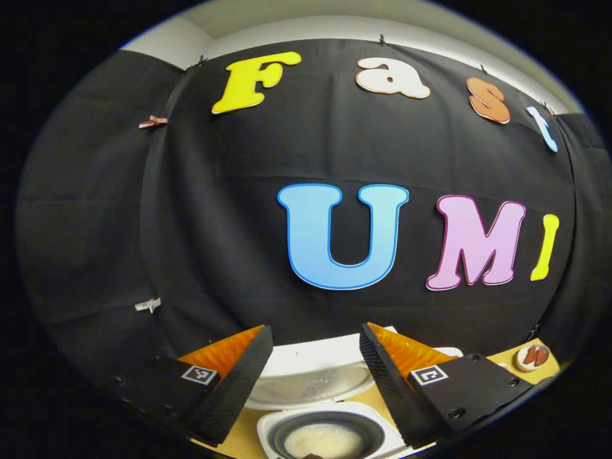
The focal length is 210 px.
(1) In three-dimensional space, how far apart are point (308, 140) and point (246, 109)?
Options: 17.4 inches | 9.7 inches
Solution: 9.7 inches
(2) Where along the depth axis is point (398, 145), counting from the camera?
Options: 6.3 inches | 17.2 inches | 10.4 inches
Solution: 17.2 inches
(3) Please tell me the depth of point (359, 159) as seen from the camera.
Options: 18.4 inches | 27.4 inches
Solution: 18.4 inches
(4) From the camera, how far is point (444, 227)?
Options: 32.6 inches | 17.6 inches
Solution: 17.6 inches
